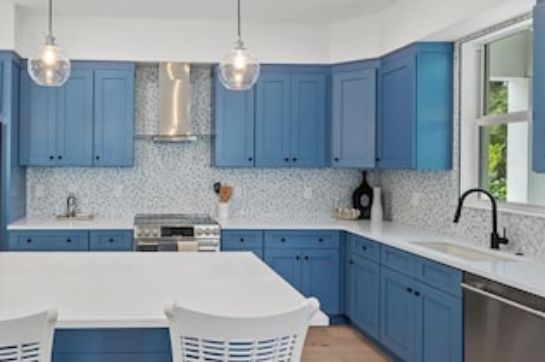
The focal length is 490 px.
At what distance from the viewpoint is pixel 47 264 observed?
2351 millimetres

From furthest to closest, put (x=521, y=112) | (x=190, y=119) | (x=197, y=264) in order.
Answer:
(x=190, y=119) > (x=521, y=112) > (x=197, y=264)

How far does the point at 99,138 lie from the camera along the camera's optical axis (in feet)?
13.7

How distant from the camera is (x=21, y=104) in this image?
3957mm

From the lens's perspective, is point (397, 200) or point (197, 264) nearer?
point (197, 264)

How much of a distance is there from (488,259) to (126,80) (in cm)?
305

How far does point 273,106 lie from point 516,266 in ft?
7.86

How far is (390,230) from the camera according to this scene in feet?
14.3

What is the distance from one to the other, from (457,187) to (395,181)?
0.82 m

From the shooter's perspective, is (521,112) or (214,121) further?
(214,121)

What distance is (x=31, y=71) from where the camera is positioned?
235 centimetres

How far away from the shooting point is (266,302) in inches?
75.6

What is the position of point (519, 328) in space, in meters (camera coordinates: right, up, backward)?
(1.10, -0.68, -2.62)

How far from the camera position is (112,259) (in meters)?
2.55

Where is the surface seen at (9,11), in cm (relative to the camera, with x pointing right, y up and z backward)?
(-214, 139, -362)

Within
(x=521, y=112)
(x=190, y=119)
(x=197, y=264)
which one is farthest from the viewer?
(x=190, y=119)

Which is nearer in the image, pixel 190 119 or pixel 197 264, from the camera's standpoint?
pixel 197 264

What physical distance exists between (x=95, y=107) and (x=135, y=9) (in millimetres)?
925

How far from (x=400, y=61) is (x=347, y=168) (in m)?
1.07

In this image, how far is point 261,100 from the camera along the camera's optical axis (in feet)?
15.2

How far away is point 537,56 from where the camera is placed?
288 cm

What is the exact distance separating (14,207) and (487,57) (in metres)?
3.87

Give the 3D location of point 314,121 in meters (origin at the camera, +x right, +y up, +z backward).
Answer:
(0.35, 0.56, -4.77)
